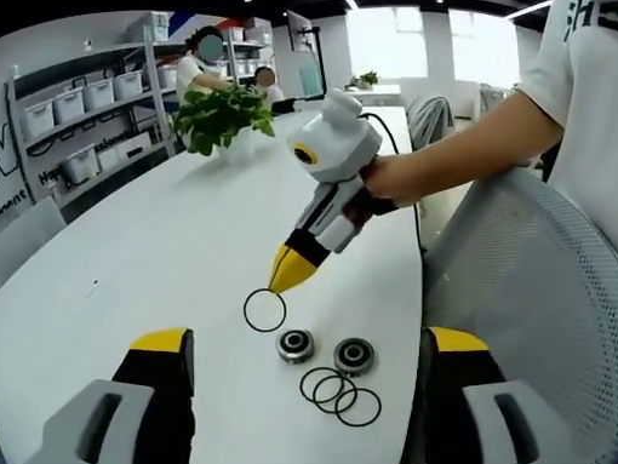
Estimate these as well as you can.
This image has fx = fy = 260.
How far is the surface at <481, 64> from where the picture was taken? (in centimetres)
371.4 centimetres or so.
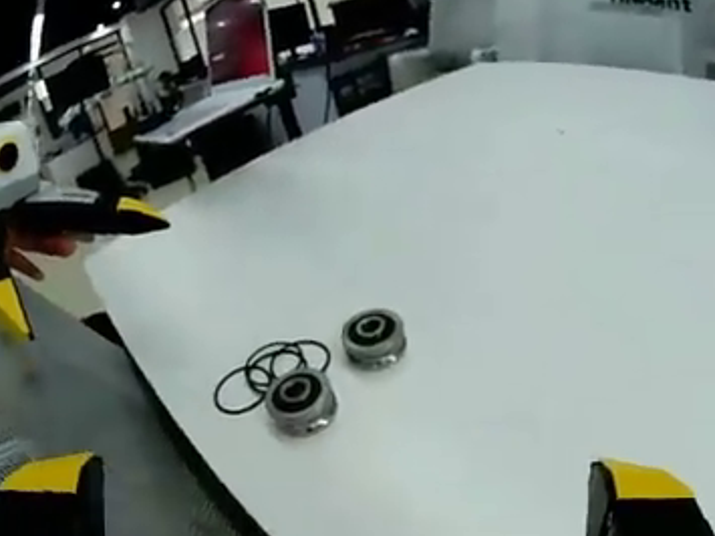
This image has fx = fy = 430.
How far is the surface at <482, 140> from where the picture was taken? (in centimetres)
57.7 centimetres or so.
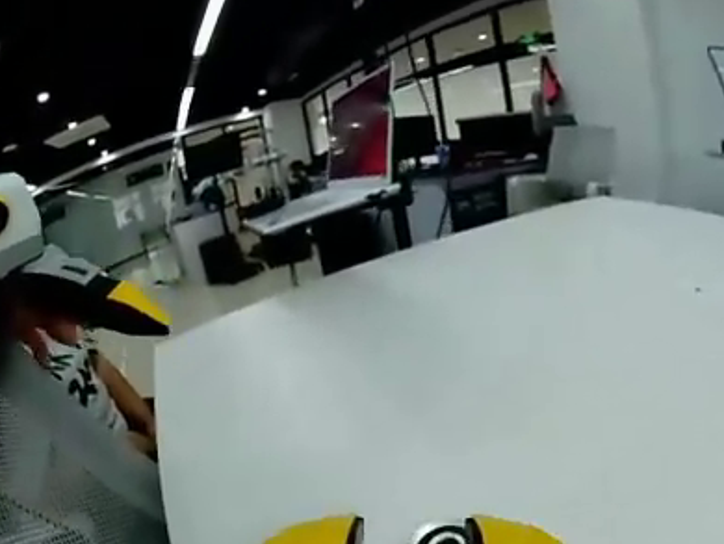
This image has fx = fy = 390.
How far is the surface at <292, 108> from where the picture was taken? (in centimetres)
548.8 centimetres or so.
